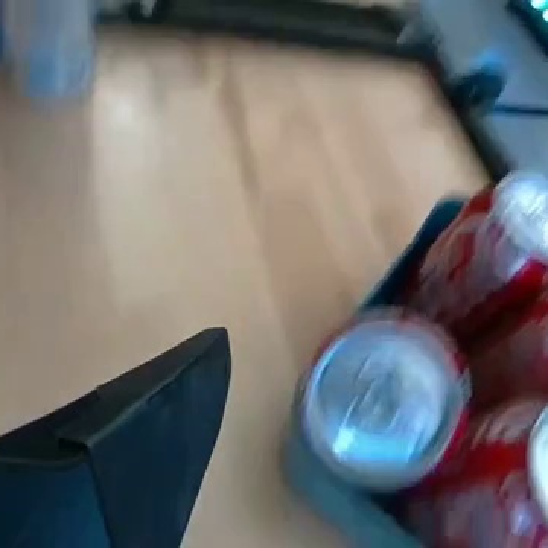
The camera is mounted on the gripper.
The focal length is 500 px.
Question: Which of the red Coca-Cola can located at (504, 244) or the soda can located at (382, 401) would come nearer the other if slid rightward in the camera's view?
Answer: the soda can

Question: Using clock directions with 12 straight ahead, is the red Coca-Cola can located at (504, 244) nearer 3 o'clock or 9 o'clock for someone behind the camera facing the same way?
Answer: 3 o'clock

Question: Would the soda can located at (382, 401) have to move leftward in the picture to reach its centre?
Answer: yes

